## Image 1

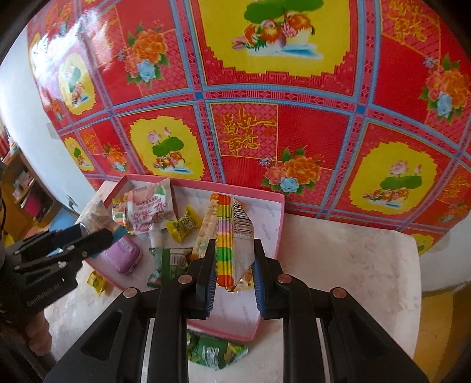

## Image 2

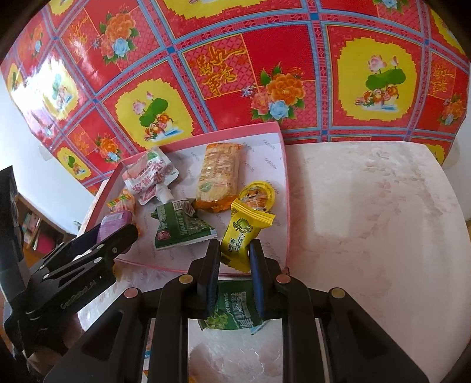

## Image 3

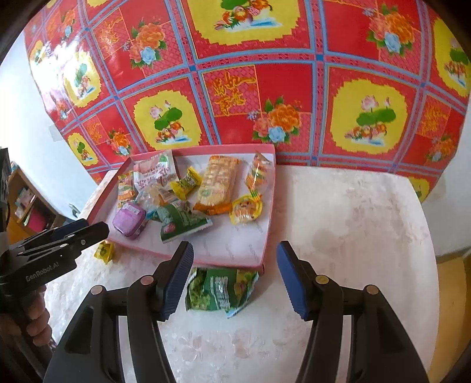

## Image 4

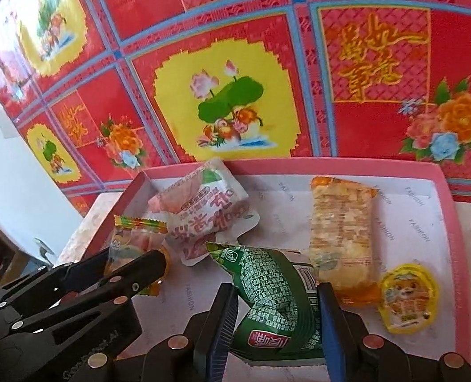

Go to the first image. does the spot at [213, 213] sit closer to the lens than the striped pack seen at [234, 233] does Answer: no
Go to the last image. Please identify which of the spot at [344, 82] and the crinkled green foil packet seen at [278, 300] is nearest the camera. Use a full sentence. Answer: Between the crinkled green foil packet seen at [278, 300] and the spot at [344, 82], the nearer to the camera turns out to be the crinkled green foil packet seen at [278, 300].
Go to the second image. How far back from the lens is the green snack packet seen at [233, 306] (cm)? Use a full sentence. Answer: The green snack packet seen at [233, 306] sits 9.5 cm from the camera.
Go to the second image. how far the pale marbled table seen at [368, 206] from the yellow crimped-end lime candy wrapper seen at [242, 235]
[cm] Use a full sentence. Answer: Taking depth into account, the pale marbled table seen at [368, 206] and the yellow crimped-end lime candy wrapper seen at [242, 235] are 12.5 cm apart.
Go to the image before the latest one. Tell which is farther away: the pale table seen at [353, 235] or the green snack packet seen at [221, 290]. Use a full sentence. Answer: Given the pale table seen at [353, 235] and the green snack packet seen at [221, 290], the farther one from the lens is the pale table.
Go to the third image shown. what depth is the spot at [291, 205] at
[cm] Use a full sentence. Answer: The picture puts the spot at [291, 205] at a depth of 20.9 cm.
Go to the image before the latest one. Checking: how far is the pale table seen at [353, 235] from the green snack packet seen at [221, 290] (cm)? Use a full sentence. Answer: The estimated distance from the green snack packet seen at [221, 290] to the pale table seen at [353, 235] is 14.8 cm.
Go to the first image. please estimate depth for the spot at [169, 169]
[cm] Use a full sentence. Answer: The distance between the lens and the spot at [169, 169] is 24.8 cm.
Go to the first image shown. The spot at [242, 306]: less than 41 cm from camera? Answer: yes
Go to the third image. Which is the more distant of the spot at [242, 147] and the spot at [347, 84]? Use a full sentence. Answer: Of the spot at [242, 147] and the spot at [347, 84], the one sitting further away is the spot at [242, 147].
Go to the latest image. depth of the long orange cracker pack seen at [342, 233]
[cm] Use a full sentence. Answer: Along the camera's viewing axis, the long orange cracker pack seen at [342, 233] is 15.5 cm out.
